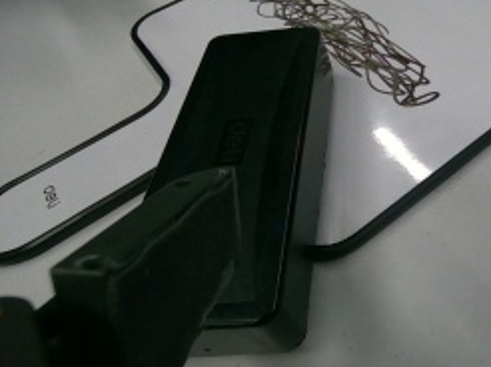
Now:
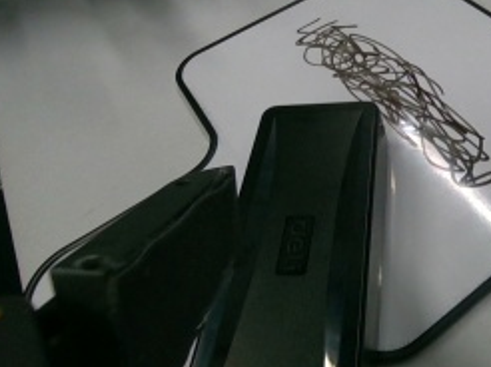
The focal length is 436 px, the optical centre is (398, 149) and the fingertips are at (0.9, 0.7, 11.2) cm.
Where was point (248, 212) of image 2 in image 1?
[191, 119]
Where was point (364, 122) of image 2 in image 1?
[305, 43]
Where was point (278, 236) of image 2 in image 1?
[218, 136]
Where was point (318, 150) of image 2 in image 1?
[259, 67]
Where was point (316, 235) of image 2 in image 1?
[254, 133]
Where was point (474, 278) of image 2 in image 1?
[411, 180]
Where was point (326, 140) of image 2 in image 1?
[267, 59]
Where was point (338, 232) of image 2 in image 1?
[275, 129]
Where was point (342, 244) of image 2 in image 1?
[278, 138]
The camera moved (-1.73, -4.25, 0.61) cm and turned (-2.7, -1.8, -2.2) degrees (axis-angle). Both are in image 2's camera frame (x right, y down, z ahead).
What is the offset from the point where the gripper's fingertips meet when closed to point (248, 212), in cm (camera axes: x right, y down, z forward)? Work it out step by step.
Match in image 1: (191, 119)
Lens distortion: small
With the camera's turn undone = (191, 119) rotated by (2.7, 1.8, 2.2) degrees = (208, 91)
Disparity in y = 91 - 212 = -121 px
Pixels from centre = 91 - 149 = -58 px
Depth = (focal length * move down - pixels from centre * move ahead) / disparity = (436 * (-4.25) - (-58) * 0.61) / (-121) = (-1853 - (-35.38)) / (-121) = -1817.62 / (-121) = 15.0 cm
Right of the camera = (x - centre x) * depth / focal length = (248 - 398) * 15.0 / 436 = -5.2 cm
Down from the camera = (y - centre y) * depth / focal length = (212 - 149) * 15.0 / 436 = 2.2 cm
Offset = (right, down, depth) - fingertips = (-5.2, 2.2, 15.0) - (0.9, 0.7, 11.2) = (-6.1, 1.5, 3.8) cm
Between the fingers? no
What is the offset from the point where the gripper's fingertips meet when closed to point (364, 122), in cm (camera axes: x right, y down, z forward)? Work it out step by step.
Match in image 1: (305, 43)
Lens distortion: small
With the camera's turn undone = (305, 43) rotated by (2.7, 1.8, 2.2) degrees = (323, 18)
Disparity in y = 18 - 122 = -104 px
Pixels from centre = 18 - 149 = -131 px
Depth = (focal length * move down - pixels from centre * move ahead) / disparity = (436 * (-4.25) - (-131) * 0.61) / (-104) = (-1853 - (-79.91)) / (-104) = -1773.09 / (-104) = 17.0 cm
Right of the camera = (x - centre x) * depth / focal length = (364 - 398) * 17.0 / 436 = -1.3 cm
Down from the camera = (y - centre y) * depth / focal length = (122 - 149) * 17.0 / 436 = -1.1 cm
Offset = (right, down, depth) - fingertips = (-1.3, -1.1, 17.0) - (0.9, 0.7, 11.2) = (-2.2, -1.8, 5.8) cm
Between the fingers? no
